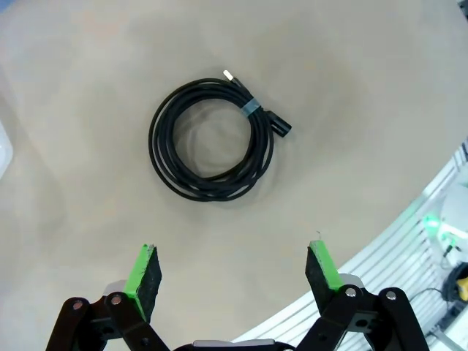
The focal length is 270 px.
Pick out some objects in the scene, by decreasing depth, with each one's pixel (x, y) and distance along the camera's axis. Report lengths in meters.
1. white plastic object: [453, 229]; 0.454 m
2. coiled black cable: [237, 181]; 0.276 m

